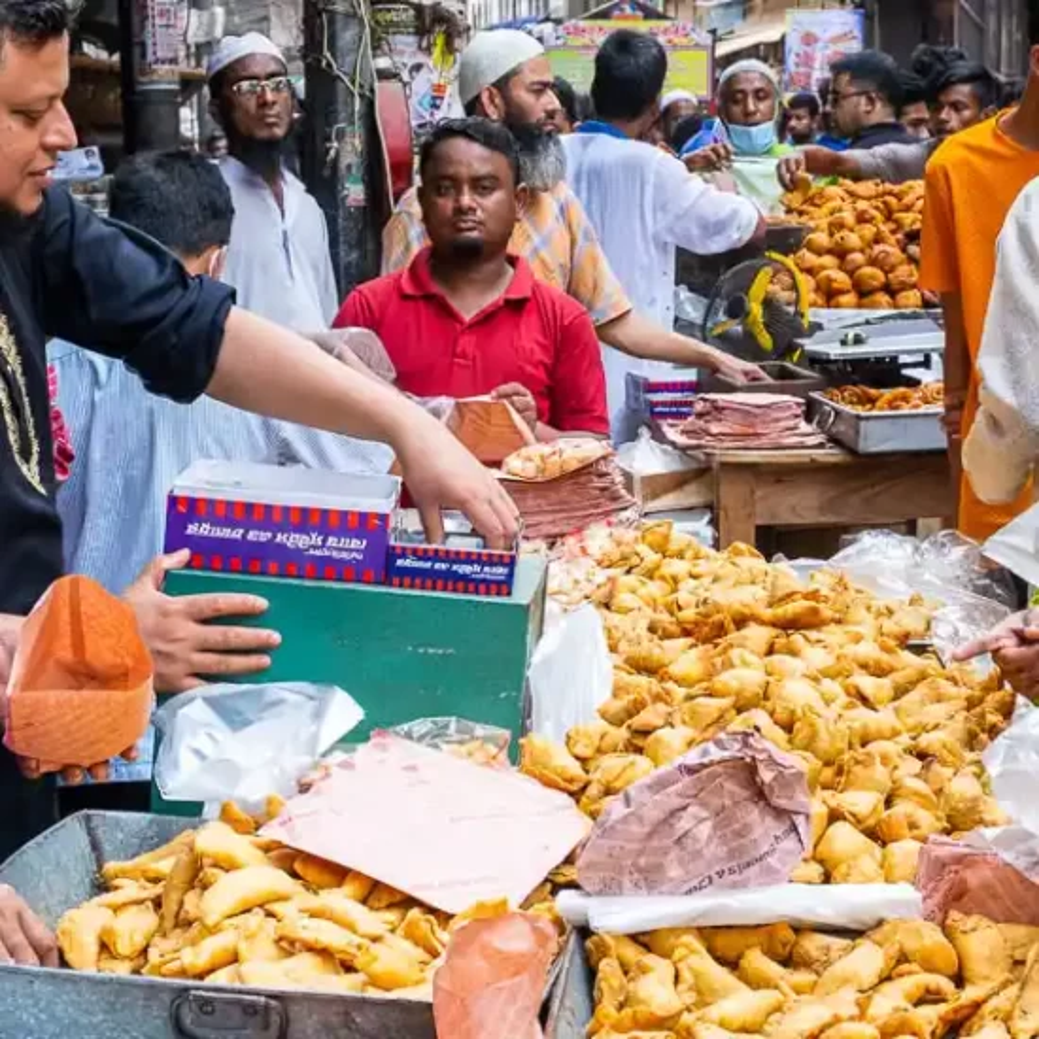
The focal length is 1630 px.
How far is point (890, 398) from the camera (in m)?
5.246
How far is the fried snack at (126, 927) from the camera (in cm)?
189.6
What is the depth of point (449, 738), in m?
2.314
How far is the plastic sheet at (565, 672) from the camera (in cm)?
263.5
